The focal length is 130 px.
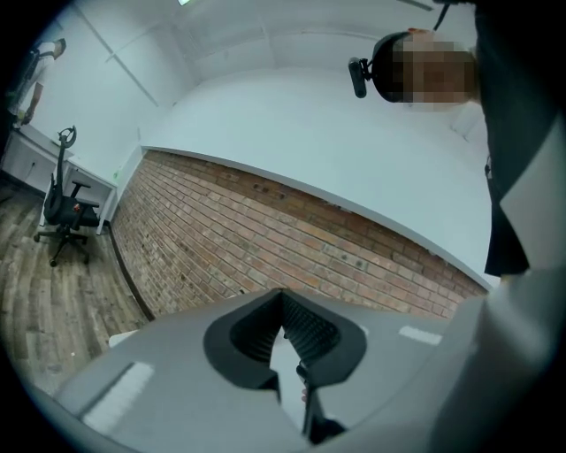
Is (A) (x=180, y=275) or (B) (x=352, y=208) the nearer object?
(B) (x=352, y=208)

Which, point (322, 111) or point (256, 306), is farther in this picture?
point (322, 111)

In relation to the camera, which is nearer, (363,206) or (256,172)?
(363,206)

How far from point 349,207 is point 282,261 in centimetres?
42.5

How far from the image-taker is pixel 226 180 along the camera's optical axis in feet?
2.827

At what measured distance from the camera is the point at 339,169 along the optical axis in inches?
23.25

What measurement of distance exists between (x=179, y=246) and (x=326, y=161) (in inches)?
42.11

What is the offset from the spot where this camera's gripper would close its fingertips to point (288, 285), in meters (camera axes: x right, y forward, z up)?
(0.026, 0.517, -0.238)

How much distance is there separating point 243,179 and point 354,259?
81.0 centimetres

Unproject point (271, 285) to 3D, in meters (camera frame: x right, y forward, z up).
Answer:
(-0.054, 0.640, -0.298)

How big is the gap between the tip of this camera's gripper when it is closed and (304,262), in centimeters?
55.9

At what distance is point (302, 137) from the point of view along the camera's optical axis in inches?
26.76

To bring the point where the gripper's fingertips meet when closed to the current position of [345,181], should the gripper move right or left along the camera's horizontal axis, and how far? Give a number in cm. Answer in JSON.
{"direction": "right", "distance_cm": 28.7}

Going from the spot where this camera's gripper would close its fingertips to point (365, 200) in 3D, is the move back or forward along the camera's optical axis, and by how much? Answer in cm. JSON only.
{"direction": "forward", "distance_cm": 42.2}

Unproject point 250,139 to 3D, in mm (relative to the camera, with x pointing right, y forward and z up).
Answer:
(-196, 746, 550)

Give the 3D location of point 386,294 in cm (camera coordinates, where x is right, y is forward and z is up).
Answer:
(52.8, 52.7, -34.2)

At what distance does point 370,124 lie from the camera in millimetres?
635

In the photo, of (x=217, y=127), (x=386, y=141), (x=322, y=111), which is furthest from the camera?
(x=217, y=127)

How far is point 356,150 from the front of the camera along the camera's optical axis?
23.69 inches

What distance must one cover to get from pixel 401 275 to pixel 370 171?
0.560 metres

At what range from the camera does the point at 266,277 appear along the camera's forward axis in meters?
0.655

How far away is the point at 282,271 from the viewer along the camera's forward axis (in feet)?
2.134

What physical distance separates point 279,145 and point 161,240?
3.652ft

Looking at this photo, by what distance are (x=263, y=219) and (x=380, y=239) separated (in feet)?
2.111

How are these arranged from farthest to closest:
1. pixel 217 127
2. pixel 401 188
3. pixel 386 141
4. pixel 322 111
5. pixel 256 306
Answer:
pixel 217 127, pixel 322 111, pixel 386 141, pixel 401 188, pixel 256 306

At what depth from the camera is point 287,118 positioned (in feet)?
2.458

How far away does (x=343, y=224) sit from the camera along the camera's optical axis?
2.158ft
